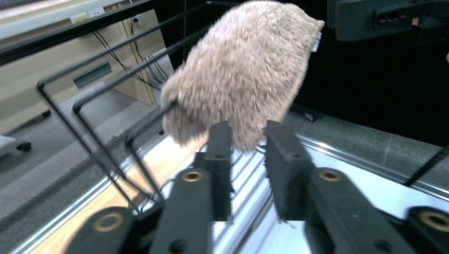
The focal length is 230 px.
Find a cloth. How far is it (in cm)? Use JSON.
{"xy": [244, 74], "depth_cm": 12.3}
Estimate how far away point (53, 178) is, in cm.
121.9
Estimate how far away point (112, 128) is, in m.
1.476
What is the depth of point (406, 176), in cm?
107.4
